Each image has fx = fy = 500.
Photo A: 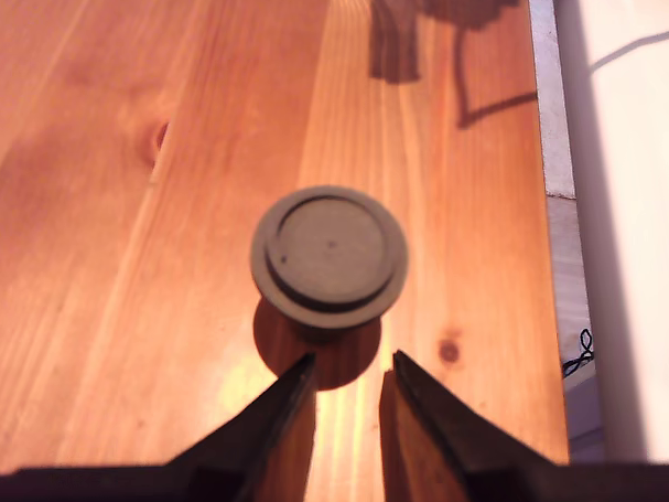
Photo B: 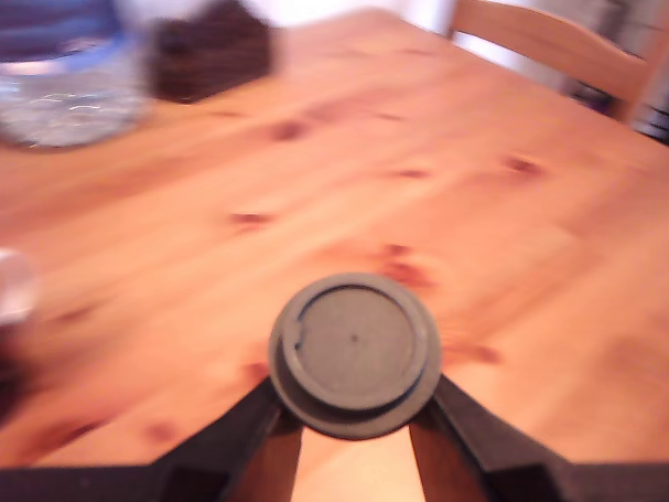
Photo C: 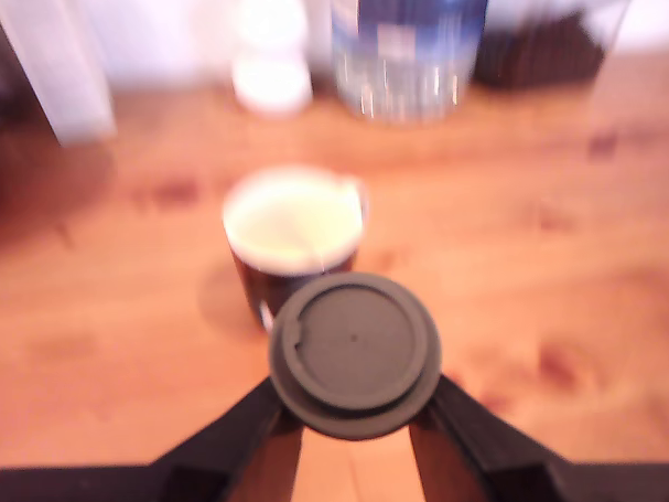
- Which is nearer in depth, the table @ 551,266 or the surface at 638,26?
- the table @ 551,266
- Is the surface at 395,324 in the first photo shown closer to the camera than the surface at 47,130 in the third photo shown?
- yep
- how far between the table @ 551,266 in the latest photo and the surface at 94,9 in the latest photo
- 0.445 m
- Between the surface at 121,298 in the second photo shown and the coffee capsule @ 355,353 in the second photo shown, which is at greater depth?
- the surface at 121,298 in the second photo shown
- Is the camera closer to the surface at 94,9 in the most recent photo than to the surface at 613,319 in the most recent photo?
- nope
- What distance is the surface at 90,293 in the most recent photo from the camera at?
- 0.324 m
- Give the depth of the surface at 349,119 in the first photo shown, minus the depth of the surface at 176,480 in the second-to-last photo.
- 0.124 m
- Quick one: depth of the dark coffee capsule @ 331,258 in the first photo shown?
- 0.105 m
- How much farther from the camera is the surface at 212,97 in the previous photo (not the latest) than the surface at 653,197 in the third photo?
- 0.179 m
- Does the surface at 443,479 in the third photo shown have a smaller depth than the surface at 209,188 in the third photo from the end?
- yep
